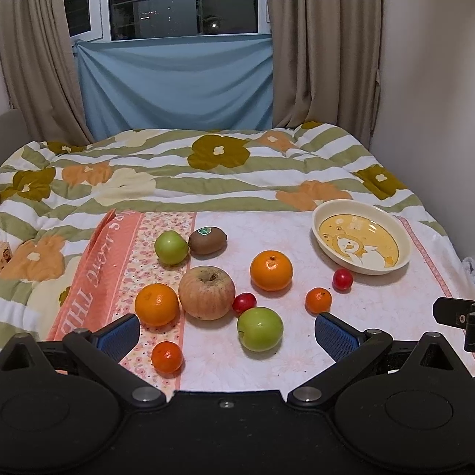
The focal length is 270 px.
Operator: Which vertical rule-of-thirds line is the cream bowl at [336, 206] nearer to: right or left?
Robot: right
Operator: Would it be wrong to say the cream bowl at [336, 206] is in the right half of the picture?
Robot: no
